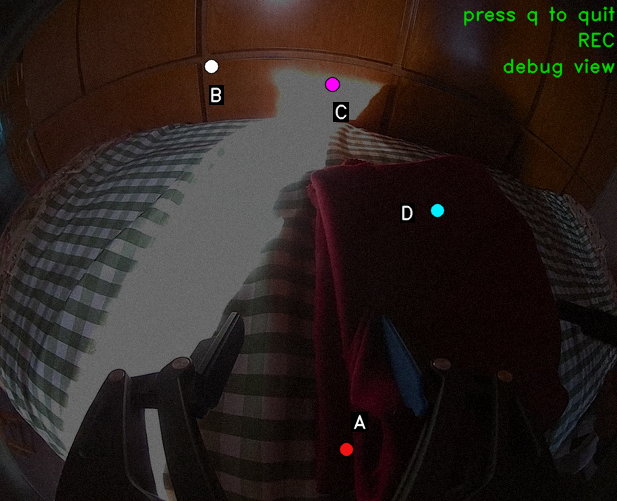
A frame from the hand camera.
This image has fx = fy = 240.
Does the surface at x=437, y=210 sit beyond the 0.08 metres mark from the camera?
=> yep
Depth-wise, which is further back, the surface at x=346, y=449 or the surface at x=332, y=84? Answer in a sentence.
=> The surface at x=332, y=84 is the more distant one.
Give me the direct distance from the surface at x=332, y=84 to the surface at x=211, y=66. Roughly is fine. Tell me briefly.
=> 0.27 metres
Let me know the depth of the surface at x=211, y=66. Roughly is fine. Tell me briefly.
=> Roughly 0.36 metres.
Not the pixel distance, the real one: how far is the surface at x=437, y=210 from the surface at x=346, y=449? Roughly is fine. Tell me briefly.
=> ~0.15 metres
